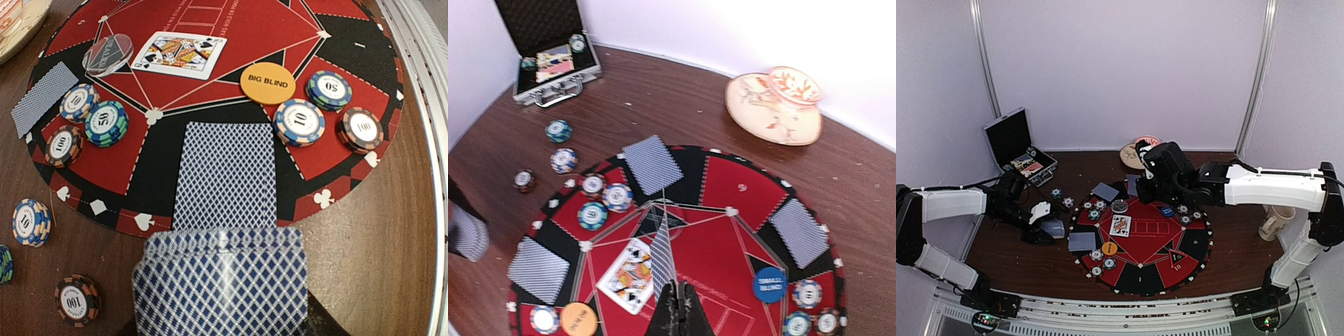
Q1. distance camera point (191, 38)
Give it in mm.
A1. Approx. 217 millimeters.

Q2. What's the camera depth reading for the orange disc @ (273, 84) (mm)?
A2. Approx. 191 millimeters.

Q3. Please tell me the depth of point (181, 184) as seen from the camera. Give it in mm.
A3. Approx. 163 millimeters.

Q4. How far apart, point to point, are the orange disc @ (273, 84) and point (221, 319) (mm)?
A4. Approx. 182 millimeters.

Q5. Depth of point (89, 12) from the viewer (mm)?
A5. Approx. 256 millimeters.

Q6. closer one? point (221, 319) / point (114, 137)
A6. Point (221, 319).

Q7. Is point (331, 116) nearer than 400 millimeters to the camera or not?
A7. Yep.

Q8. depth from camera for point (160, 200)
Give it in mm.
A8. Approx. 165 millimeters.

